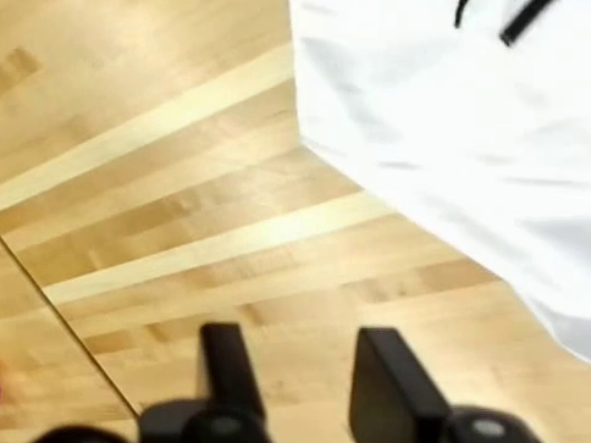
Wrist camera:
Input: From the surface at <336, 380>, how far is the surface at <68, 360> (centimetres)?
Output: The surface at <68, 360> lies at a distance from the surface at <336, 380> of about 38.2 cm.
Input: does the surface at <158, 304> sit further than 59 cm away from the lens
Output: yes
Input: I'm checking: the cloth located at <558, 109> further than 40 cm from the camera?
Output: yes
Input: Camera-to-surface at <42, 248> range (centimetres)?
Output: The image puts the surface at <42, 248> at a depth of 97.6 cm.
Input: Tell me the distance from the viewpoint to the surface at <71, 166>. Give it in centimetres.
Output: The camera is separated from the surface at <71, 166> by 87.0 cm.
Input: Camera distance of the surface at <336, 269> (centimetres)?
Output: The distance from the camera to the surface at <336, 269> is 79.8 cm.
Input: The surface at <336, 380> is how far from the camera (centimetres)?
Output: The distance between the camera and the surface at <336, 380> comes out to 88.3 cm.
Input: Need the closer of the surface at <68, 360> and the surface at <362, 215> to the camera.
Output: Between the surface at <68, 360> and the surface at <362, 215>, the lens is nearest to the surface at <362, 215>.
